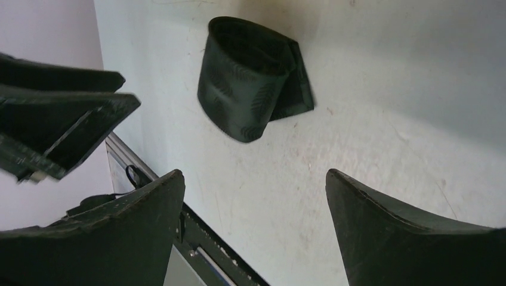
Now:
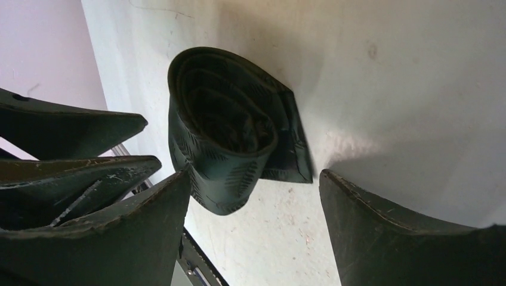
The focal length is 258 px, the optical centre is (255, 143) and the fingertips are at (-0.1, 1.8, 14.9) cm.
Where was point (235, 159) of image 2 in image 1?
[262, 79]
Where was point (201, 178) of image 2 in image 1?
[230, 104]
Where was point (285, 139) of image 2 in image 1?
[292, 77]
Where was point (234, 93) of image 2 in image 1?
[253, 51]
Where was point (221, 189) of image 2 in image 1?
[247, 111]
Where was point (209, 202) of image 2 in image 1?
[235, 128]
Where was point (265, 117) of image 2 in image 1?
[277, 62]
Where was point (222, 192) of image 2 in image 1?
[248, 115]
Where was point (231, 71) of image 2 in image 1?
[250, 34]
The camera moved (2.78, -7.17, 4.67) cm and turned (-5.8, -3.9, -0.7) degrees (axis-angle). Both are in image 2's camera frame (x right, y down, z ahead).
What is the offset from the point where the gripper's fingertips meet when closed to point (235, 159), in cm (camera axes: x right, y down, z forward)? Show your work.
Same point in image 1: (262, 79)
Lens distortion: small
With the camera's turn undone = (262, 79) rotated by (5.8, 3.9, 0.7) degrees = (281, 50)
Parallax in y = 50 - 159 = -109 px
Pixels from centre = 50 - 143 = -93 px
Depth = (focal length × move down - pixels from centre × move ahead) / parallax = (258 × (-7.17) - (-93) × 4.67) / (-109) = (-1849.86 - (-434.31)) / (-109) = -1415.55 / (-109) = 13.0 cm
Right of the camera = (x - centre x) × depth / focal length = (235 - 255) × 13.0 / 258 = -1.0 cm
Down from the camera = (y - centre y) × depth / focal length = (159 - 143) × 13.0 / 258 = 0.8 cm
From the fingertips = (right, down, depth) - fingertips = (-1.0, 0.8, 13.0) - (-0.1, 1.8, 14.9) = (-0.9, -1.0, -1.9) cm
Is that point where the fingertips would close? no
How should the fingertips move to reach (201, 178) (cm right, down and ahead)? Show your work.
Same point in image 1: (230, 104)
Lens distortion: small
With the camera's turn undone = (230, 104) rotated by (5.8, 3.9, 0.7) degrees = (248, 77)
Parallax in y = 77 - 178 = -101 px
Pixels from centre = 77 - 143 = -66 px
Depth = (focal length × move down - pixels from centre × move ahead) / parallax = (258 × (-7.17) - (-66) × 4.67) / (-101) = (-1849.86 - (-308.22)) / (-101) = -1541.64 / (-101) = 15.3 cm
Right of the camera = (x - centre x) × depth / focal length = (201 - 255) × 15.3 / 258 = -3.2 cm
Down from the camera = (y - centre y) × depth / focal length = (178 - 143) × 15.3 / 258 = 2.1 cm
From the fingertips = (right, down, depth) - fingertips = (-3.2, 2.1, 15.3) - (-0.1, 1.8, 14.9) = (-3.1, 0.3, 0.4) cm
Is that point where the fingertips would close? maybe
